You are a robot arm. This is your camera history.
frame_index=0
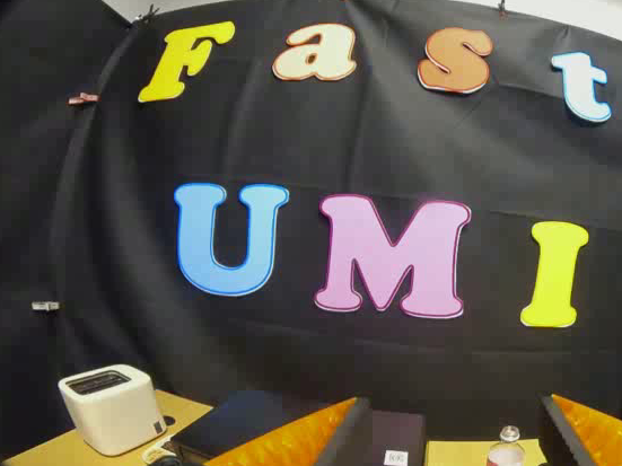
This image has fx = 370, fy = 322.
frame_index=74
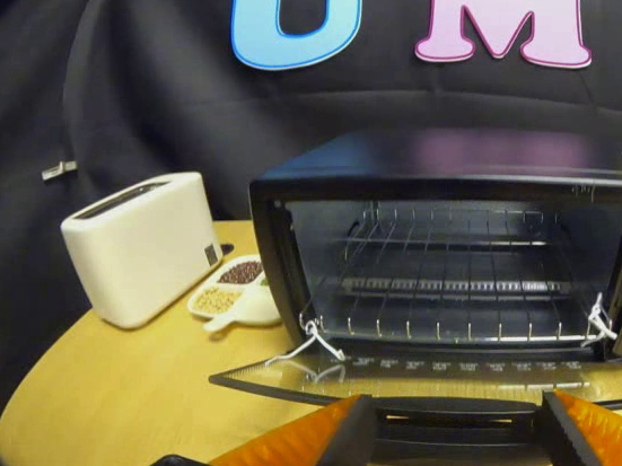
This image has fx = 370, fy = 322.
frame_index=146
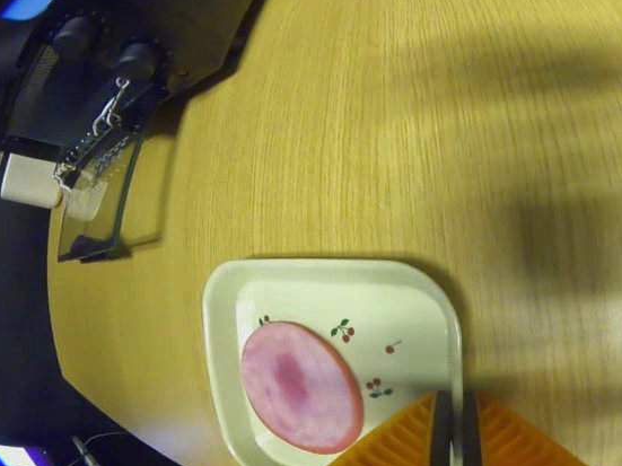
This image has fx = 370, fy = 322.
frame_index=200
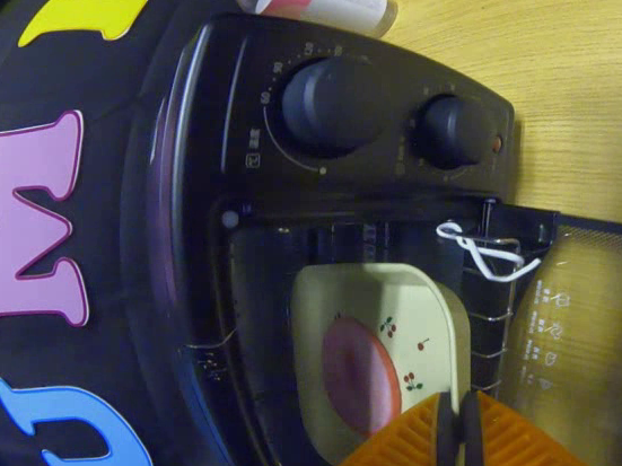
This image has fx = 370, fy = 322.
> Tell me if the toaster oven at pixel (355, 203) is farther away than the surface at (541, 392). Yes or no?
no
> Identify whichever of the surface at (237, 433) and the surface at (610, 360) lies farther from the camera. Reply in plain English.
The surface at (610, 360), I'd say.
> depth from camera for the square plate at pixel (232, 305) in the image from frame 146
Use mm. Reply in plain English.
It's roughly 219 millimeters from the lens.
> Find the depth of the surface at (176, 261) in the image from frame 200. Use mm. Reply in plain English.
The surface at (176, 261) in the image from frame 200 sits about 104 millimeters away.
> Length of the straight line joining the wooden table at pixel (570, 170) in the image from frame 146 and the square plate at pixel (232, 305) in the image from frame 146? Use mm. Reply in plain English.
My estimate is 196 millimeters.
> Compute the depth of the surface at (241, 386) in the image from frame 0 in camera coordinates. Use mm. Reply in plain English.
Close to 888 millimeters.
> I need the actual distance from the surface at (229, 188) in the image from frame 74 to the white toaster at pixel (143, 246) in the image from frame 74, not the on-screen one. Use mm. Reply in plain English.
Just about 419 millimeters.
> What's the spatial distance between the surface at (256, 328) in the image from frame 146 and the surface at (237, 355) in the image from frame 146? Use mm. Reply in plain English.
About 28 millimeters.
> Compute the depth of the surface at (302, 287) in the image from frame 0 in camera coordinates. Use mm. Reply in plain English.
Close to 869 millimeters.
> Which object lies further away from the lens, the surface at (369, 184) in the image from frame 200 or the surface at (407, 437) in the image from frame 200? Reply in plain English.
The farther one is the surface at (369, 184) in the image from frame 200.
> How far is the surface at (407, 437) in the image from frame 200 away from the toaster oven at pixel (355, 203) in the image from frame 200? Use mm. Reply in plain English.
That's roughly 98 millimeters.
